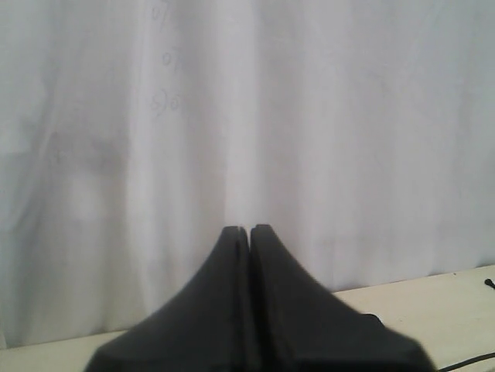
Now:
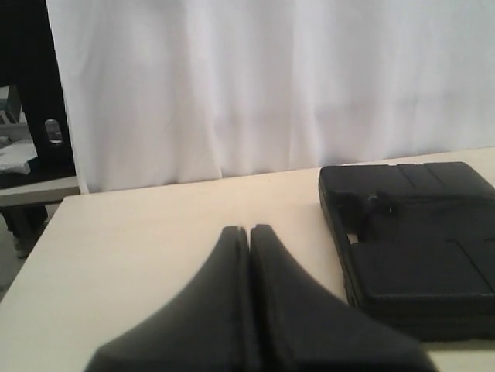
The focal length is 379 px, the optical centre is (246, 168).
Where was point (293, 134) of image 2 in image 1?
hidden
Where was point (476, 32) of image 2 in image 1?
[377, 186]
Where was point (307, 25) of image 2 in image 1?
[236, 182]
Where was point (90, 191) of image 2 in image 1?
[8, 346]
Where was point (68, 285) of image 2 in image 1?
out of view
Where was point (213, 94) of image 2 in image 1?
[147, 243]
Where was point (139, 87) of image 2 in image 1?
[73, 239]
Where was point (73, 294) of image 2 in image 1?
out of view
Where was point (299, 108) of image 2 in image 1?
hidden
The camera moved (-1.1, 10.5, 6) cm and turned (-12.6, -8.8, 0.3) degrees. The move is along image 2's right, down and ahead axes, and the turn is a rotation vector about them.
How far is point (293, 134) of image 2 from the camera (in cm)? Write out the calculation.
Same point in image 1: hidden, so can't triangulate
Depth ≈ 69.2 cm
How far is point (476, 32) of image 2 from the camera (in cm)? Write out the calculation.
Same point in image 1: (377, 186)
Lens distortion: small
Corrected for the turn = (377, 186) rotated by (12.6, 8.8, -0.3) degrees = (449, 99)
Parallax in y = 99 − 32 = 67 px
Pixels from centre = 99 − 168 = -69 px
Depth = (focal length × move down − pixels from centre × move ahead) / parallax = (379 × 10.5 − (-69) × 6) / 67 = (3979.5 − (-414)) / 67 = 4393.5 / 67 = 65.6 cm
